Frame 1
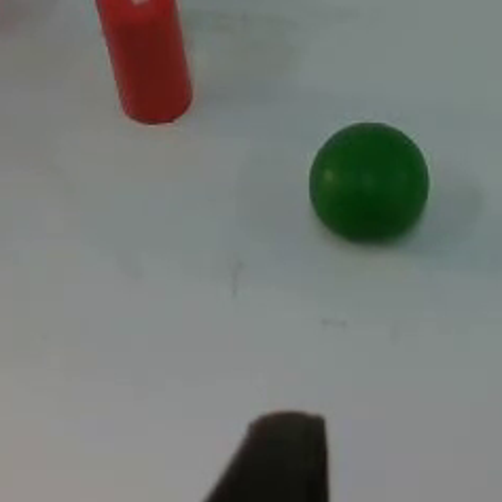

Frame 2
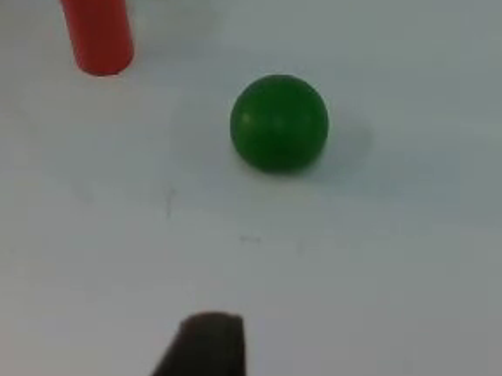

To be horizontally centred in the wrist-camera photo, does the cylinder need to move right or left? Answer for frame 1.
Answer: Right
